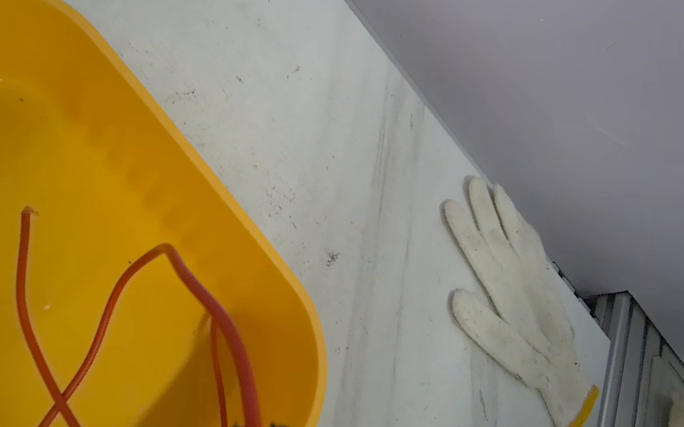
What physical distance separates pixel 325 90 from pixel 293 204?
10.3 centimetres

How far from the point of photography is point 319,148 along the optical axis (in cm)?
34.7

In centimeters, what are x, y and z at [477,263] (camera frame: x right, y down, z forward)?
(11.3, 3.9, 42.1)

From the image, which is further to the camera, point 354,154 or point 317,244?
point 354,154

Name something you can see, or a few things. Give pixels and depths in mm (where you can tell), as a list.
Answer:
- red cable [236, 351]
- white glove [513, 297]: 437 mm

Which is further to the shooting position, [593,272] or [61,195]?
[593,272]

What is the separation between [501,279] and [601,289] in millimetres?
223

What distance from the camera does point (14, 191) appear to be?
205 millimetres

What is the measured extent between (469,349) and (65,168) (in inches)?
12.77

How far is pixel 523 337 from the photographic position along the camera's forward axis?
0.427m

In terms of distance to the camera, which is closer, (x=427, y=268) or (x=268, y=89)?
(x=268, y=89)

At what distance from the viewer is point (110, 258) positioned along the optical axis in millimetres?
228

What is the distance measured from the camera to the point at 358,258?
0.343m

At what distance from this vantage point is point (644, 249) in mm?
532

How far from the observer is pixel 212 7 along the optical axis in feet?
1.043

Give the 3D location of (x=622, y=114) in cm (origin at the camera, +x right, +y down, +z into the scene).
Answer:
(24.4, -8.5, 45.3)

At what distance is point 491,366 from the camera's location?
40.3cm

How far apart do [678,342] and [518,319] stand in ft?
0.914
